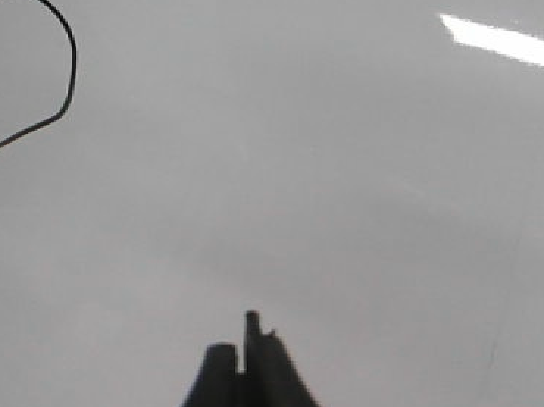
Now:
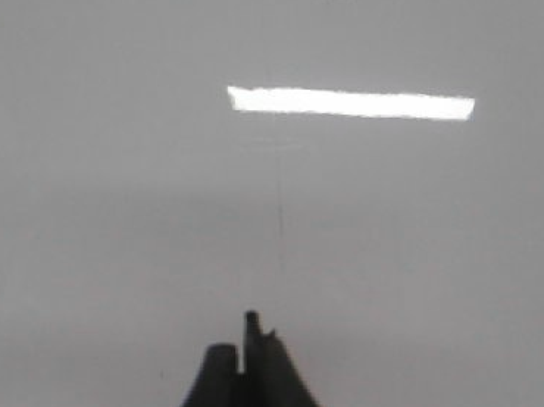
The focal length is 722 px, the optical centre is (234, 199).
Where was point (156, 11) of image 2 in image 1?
[431, 135]
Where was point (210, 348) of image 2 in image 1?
on the gripper
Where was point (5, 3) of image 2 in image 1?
[294, 91]
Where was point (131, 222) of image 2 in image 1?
[354, 314]
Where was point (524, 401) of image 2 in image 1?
out of view
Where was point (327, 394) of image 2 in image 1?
out of view
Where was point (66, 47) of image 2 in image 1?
[339, 145]
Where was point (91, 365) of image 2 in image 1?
out of view
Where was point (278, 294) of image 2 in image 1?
out of view
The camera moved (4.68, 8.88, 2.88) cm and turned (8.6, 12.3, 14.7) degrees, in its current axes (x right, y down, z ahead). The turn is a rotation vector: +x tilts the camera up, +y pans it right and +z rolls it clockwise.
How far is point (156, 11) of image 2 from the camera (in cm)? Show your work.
Match in image 1: (431, 135)
Lens distortion: small
Corrected for the turn = (431, 135) rotated by (-8.6, -12.3, -14.7) degrees = (264, 216)
Parallax in y = 216 - 11 = 205 px
Pixels from centre = 216 - 199 = 17 px
Depth = (focal length * move down - pixels from centre * move ahead) / parallax = (722 * 8.88 - 17 * 2.88) / 205 = (6411.36 - 48.96) / 205 = 6362.4 / 205 = 31.0 cm
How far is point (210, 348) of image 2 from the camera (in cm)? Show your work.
Match in image 1: it moves with the camera, so can't triangulate
Estimated depth ≈ 10.7 cm
